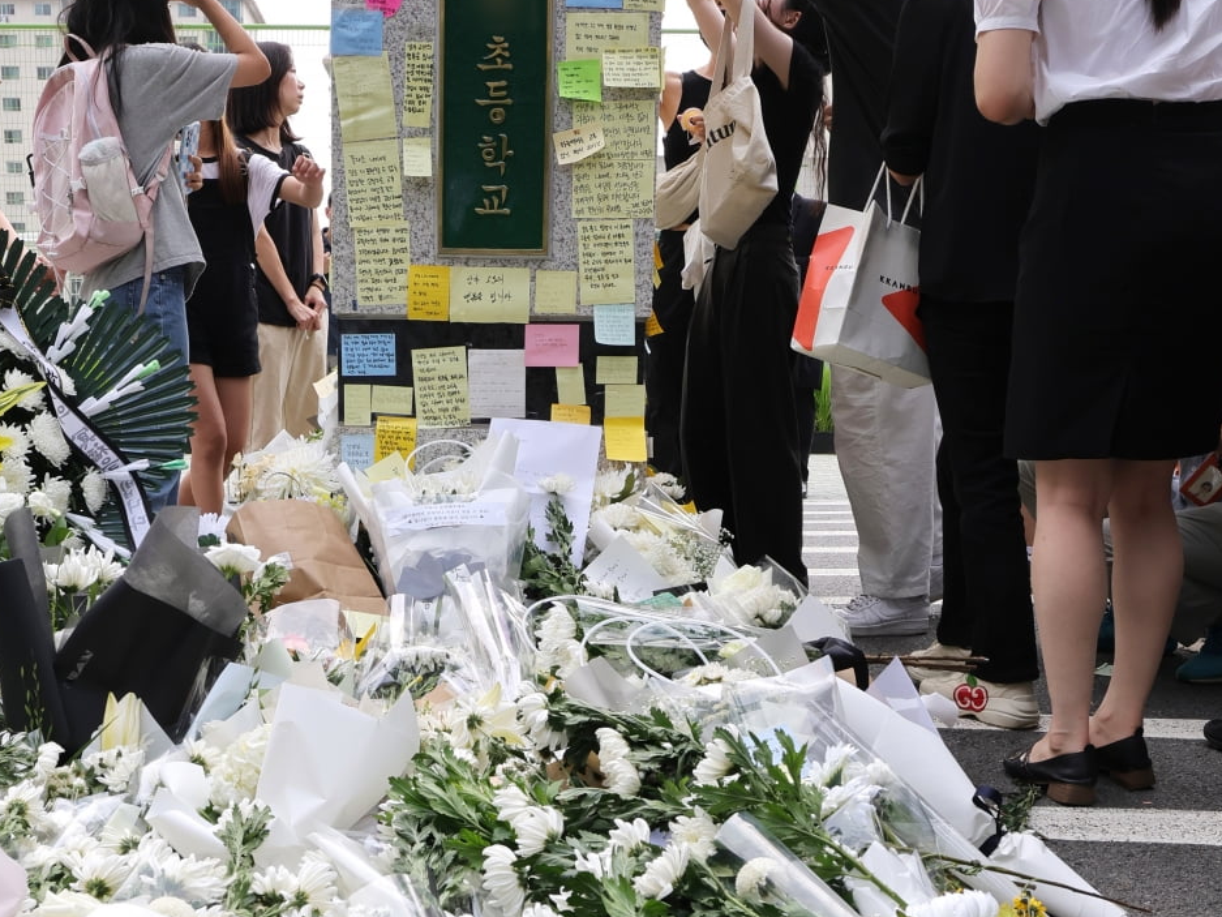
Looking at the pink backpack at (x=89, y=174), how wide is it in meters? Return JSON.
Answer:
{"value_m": 0.24}
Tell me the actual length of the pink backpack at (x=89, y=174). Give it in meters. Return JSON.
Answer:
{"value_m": 0.48}
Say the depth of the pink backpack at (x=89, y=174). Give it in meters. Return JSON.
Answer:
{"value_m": 4.33}
